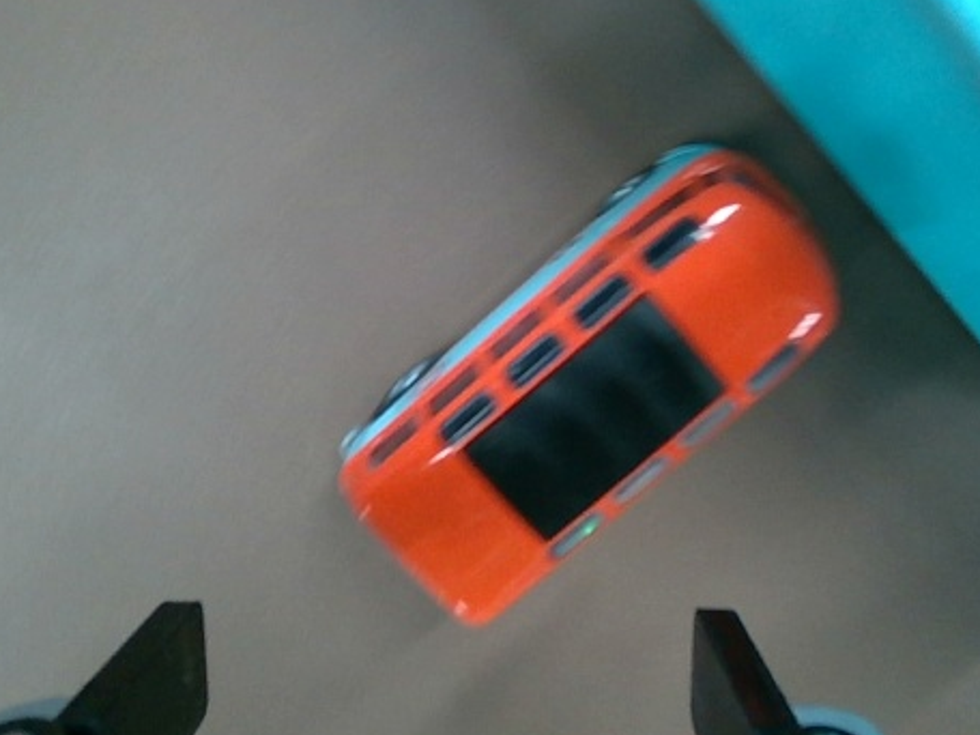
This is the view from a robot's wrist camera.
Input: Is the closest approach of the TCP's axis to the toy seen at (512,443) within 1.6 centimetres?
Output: no
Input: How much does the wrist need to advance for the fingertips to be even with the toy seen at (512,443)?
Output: 1.0 centimetres
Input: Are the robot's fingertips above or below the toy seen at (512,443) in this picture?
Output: below
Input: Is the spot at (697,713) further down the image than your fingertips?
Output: yes
